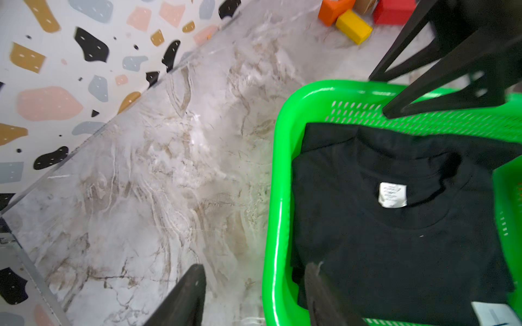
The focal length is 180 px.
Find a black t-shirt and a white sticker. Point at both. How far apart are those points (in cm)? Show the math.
Black t-shirt: pixel (414, 260), depth ≈ 21.5 cm
White sticker: pixel (392, 193), depth ≈ 23.7 cm
Gap across the image ≈ 7.3 cm
Depth gap = 23.7 - 21.5 = 2.2 cm
Straight-line distance = √(gap across the image² + depth gap²) = √(7.3² + 2.2²) = 7.6 cm
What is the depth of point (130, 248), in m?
0.250
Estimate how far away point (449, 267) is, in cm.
21.6
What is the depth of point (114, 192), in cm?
26.9
